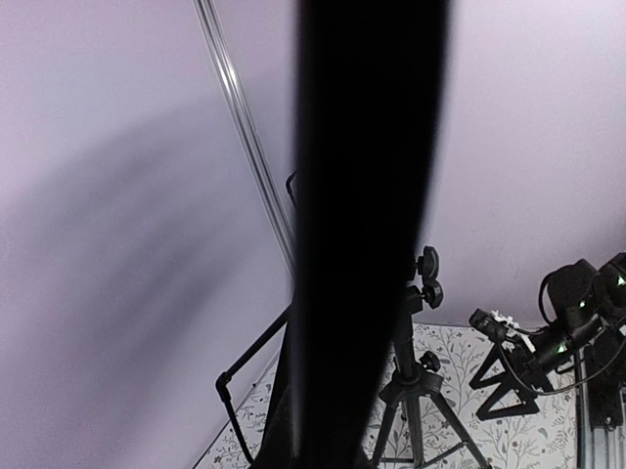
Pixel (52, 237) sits 39.2cm from the camera.
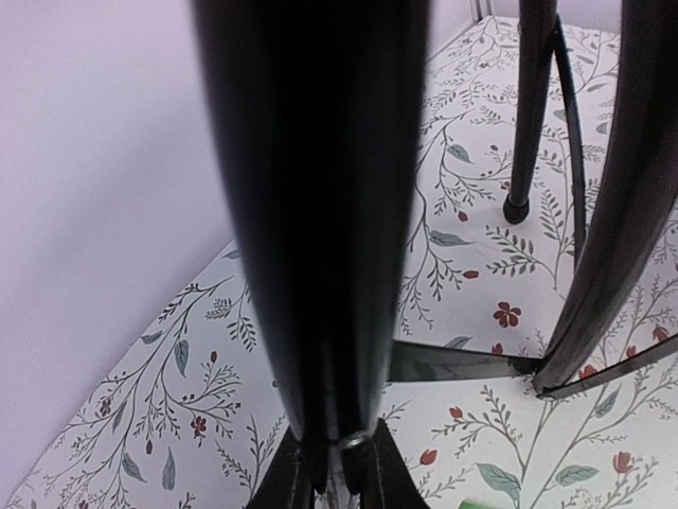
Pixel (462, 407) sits 17.1cm from the camera.
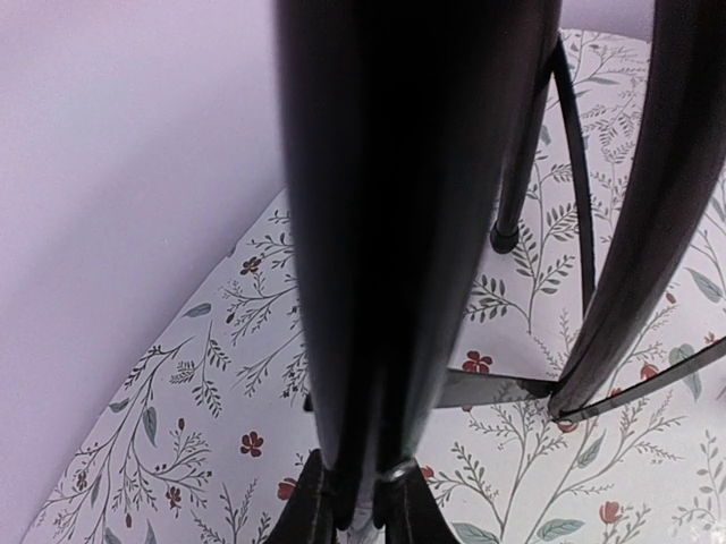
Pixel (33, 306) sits 20.9cm from the camera.
